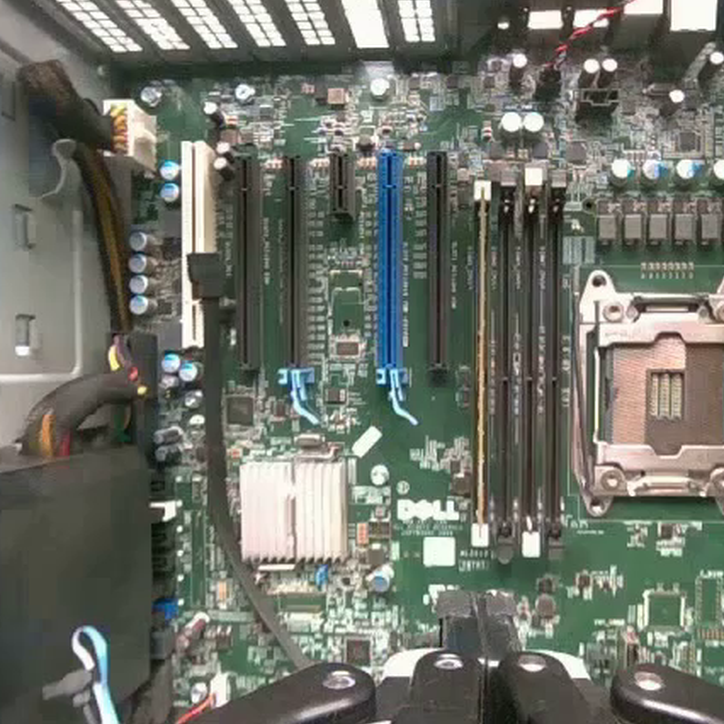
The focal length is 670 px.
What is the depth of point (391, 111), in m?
0.285
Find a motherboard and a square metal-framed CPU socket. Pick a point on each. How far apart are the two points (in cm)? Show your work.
Motherboard: at (517, 371), depth ~ 28.4 cm
Square metal-framed CPU socket: at (668, 369), depth ~ 27.8 cm
Gap in the image plane ~ 6.2 cm
Depth gap = 28.4 - 27.8 = 0.6 cm
Distance = sqrt(gap in the image plane**2 + depth gap**2) = sqrt(6.2**2 + 0.6**2) = 6.2 cm
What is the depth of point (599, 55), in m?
0.278
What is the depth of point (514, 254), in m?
0.283
